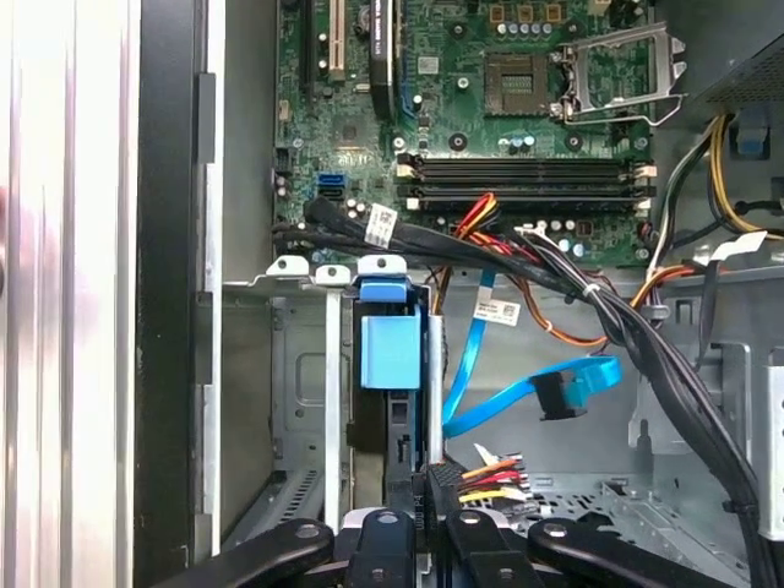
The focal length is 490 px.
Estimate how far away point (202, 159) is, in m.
0.17
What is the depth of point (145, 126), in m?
0.16
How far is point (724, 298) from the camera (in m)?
0.24
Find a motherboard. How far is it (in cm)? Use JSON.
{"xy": [420, 107], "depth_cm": 31.6}
